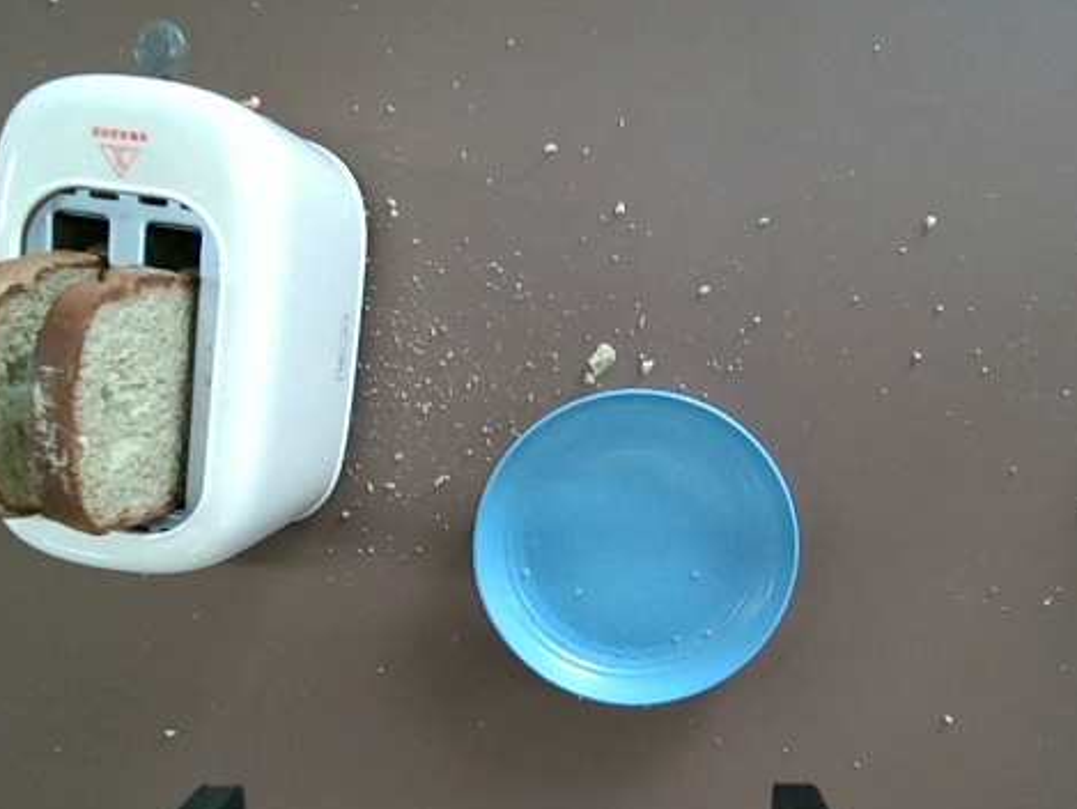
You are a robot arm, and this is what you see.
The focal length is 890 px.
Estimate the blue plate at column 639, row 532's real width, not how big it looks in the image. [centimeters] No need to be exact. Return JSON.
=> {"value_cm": 20}
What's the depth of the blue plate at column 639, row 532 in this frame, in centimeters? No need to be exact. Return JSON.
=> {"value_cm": 56}
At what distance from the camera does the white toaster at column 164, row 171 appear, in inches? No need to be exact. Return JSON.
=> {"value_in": 15}
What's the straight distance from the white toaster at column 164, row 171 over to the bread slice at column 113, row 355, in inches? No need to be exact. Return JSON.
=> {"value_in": 4}
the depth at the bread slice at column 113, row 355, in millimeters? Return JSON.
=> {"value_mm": 346}
